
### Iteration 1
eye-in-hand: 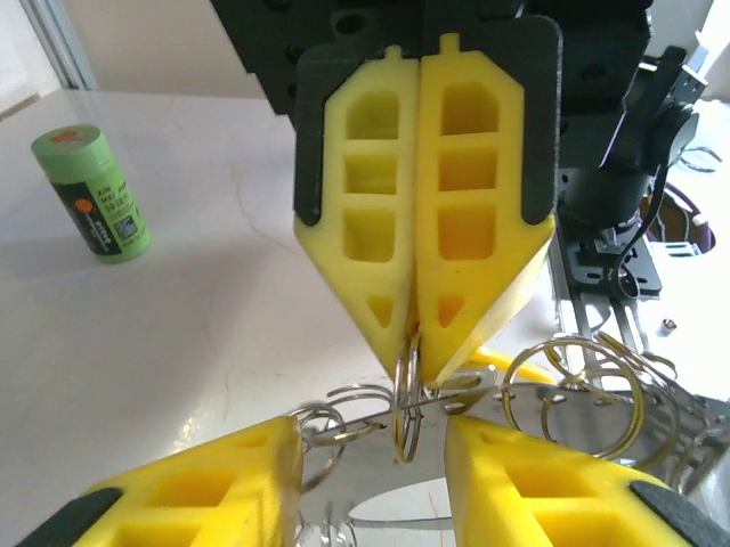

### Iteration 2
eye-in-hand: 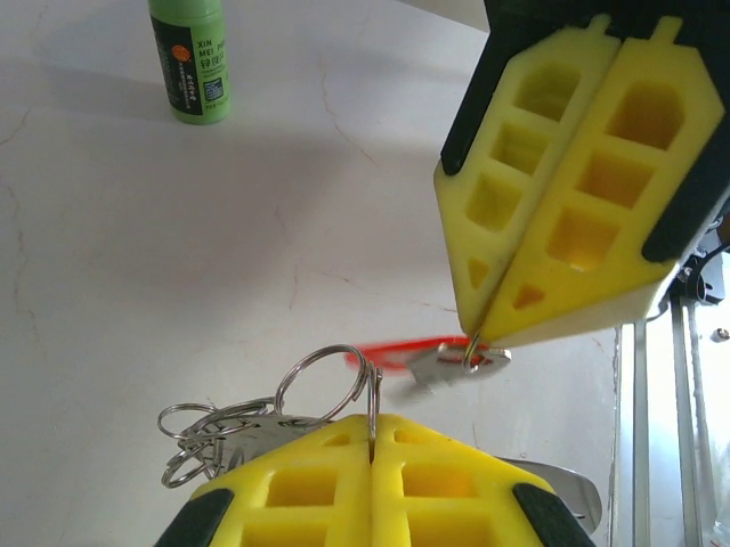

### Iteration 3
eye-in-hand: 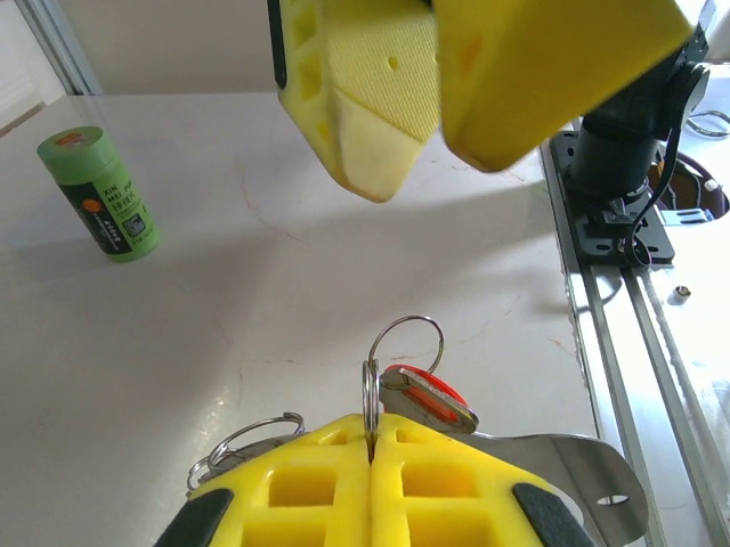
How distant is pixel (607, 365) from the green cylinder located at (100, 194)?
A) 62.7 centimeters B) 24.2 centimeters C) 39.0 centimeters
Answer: C
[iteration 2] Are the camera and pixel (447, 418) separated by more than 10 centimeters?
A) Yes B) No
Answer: A
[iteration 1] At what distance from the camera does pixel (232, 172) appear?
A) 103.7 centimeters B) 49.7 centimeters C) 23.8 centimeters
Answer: B
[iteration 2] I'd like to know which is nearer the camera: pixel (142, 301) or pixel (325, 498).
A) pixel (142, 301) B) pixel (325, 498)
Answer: B
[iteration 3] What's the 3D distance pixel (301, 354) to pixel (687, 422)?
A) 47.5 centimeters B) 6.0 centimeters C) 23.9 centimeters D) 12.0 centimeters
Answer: C
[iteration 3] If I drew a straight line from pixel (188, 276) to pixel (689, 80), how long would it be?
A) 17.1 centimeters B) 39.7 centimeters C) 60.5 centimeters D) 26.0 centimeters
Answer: B
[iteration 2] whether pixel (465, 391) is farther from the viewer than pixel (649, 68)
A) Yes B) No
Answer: A
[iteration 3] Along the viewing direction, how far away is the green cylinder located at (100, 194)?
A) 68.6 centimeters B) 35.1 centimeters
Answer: B
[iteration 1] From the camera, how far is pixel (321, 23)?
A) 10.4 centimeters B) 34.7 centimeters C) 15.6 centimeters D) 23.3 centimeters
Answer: A
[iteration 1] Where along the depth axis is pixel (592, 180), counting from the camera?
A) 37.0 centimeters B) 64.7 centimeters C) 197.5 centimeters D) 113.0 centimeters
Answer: A
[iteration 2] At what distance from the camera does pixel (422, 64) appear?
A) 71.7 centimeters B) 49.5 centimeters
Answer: B
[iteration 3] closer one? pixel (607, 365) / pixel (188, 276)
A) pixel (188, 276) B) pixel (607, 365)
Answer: B
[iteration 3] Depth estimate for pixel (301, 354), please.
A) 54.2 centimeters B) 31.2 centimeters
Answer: B
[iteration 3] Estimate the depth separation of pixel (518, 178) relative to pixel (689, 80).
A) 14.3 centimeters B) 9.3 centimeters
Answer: A
